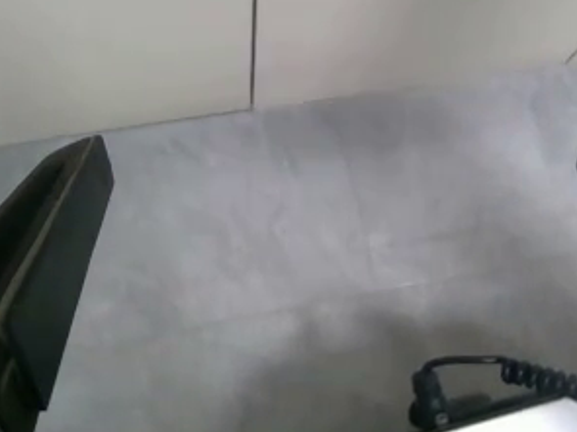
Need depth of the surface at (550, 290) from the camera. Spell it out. Seven hundred seventy-eight millimetres
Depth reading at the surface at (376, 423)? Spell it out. Seven hundred thirty millimetres
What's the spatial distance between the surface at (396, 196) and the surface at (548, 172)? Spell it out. Two hundred four millimetres
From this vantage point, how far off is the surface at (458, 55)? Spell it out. Six hundred thirty-two millimetres
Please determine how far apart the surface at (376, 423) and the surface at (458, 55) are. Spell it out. Four hundred seventeen millimetres
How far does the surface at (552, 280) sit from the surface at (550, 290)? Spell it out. Thirteen millimetres
